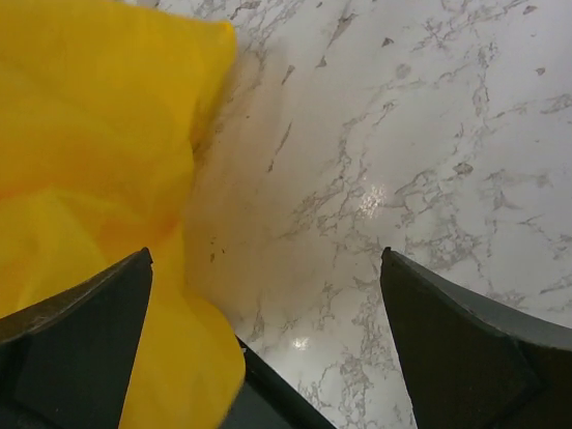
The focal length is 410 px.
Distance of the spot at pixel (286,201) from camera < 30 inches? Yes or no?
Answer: yes
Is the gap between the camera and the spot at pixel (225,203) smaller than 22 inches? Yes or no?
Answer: yes
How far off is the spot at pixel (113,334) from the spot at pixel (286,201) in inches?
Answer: I get 11 inches.
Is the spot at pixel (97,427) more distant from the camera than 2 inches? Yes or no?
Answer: yes
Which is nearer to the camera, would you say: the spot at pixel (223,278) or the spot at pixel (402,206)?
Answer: Looks like the spot at pixel (402,206).
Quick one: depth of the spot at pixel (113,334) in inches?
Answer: Depth: 4 inches.
